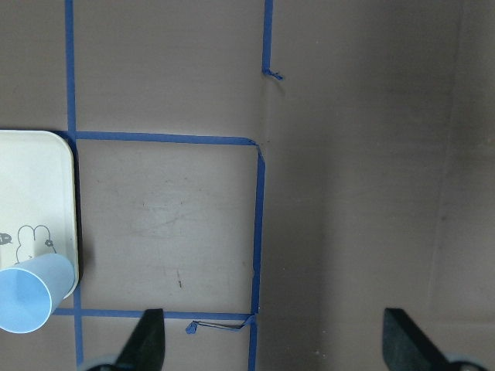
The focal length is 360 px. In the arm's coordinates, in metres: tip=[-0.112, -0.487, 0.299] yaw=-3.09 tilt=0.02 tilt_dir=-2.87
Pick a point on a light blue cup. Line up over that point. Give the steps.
Light blue cup: at (32, 297)
Going straight down, the gripper lands at: (256, 205)
Error right in the image ≈ -0.285 m
Error up in the image ≈ -0.107 m
Image right, in the arm's axes = (cos(yaw), sin(yaw)) = (cos(-3.09), sin(-3.09)) = (-0.999, -0.052)
Image up, in the arm's axes = (-sin(yaw), cos(yaw)) = (0.052, -0.999)
Move = error right × image right + error up × image up = -0.285 × (-0.999, -0.052) + (-0.107) × (0.052, -0.999) = (0.279, 0.122) m
New position = tip + move = (-0.112, -0.487) + (0.279, 0.122) = (0.167, -0.365) m
Distance to move = √(0.279² + 0.122²) = 0.305 m
Lined up already (within 0.02 m)? 0.305 ≥ 0.02, so no
